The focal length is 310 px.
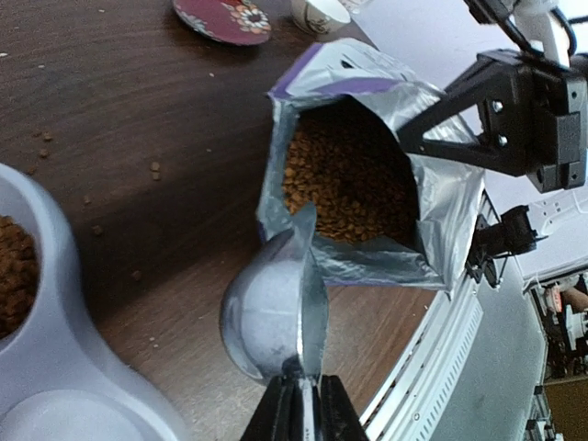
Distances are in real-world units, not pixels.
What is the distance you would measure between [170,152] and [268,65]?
21.7 cm

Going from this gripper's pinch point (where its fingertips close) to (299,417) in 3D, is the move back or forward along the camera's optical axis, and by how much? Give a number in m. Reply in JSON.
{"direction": "back", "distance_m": 0.019}

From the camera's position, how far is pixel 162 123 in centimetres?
27.3

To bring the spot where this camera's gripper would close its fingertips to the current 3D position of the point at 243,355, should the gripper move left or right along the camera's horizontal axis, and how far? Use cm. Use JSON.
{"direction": "left", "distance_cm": 2.1}

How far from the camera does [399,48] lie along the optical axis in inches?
26.54

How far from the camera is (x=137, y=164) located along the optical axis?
246 mm

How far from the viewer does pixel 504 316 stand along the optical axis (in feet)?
1.87

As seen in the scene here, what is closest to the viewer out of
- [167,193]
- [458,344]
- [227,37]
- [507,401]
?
[167,193]

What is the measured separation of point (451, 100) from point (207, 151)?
0.23 m

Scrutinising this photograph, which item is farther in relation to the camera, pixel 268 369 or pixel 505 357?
pixel 505 357

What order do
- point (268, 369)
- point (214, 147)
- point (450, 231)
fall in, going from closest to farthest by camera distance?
point (268, 369) < point (450, 231) < point (214, 147)

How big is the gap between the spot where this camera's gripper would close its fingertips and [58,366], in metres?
0.14

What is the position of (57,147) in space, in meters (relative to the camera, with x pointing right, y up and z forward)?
(-0.212, 0.071, 0.204)

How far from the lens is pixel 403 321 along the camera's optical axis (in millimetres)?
373

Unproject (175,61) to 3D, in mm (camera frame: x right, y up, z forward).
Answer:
(-148, 198, 306)

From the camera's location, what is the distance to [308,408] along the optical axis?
77 mm

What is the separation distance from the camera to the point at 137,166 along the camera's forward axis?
0.805ft

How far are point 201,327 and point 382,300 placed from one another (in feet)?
0.73

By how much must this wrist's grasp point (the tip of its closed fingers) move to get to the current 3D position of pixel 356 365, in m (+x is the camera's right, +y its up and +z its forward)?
(0.057, -0.093, 0.215)

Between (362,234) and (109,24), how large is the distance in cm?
38.6

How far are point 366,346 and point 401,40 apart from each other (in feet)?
2.37

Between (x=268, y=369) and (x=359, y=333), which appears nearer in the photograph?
(x=268, y=369)

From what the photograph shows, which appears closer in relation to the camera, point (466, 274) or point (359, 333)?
point (359, 333)

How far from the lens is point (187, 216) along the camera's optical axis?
0.26 meters

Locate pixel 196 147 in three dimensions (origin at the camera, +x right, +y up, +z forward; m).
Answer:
(-0.105, 0.082, 0.287)

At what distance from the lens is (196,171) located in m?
0.28
